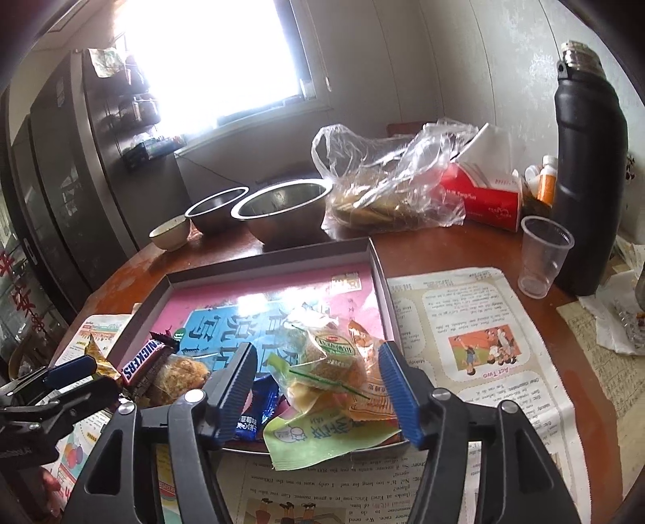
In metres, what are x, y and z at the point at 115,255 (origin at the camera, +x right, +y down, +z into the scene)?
(-0.863, -0.111, 0.777)

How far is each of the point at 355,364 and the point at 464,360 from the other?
10.5 centimetres

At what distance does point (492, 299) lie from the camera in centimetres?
21.2

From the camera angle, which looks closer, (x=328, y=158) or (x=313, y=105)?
(x=328, y=158)

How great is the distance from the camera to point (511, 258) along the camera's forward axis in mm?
256

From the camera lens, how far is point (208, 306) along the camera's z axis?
291 millimetres

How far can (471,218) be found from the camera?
0.346 m

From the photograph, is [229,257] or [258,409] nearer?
[258,409]

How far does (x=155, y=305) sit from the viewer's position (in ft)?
0.970

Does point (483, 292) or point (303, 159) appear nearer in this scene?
point (483, 292)

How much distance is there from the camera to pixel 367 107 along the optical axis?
1.039 m

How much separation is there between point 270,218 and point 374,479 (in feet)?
1.073

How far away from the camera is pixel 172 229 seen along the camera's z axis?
1.558 feet

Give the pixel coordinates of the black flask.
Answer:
[589,161]

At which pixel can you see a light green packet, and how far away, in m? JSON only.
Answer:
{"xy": [323, 435], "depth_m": 0.124}

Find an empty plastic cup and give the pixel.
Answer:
[544, 254]

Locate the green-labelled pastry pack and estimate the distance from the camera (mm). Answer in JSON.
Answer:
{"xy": [335, 363], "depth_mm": 137}

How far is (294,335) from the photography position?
6.49 inches

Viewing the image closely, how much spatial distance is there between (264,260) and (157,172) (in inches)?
44.48

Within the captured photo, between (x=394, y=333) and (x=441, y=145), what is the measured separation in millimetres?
228

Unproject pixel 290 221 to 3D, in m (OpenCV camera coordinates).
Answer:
(-0.043, -0.088, 0.352)
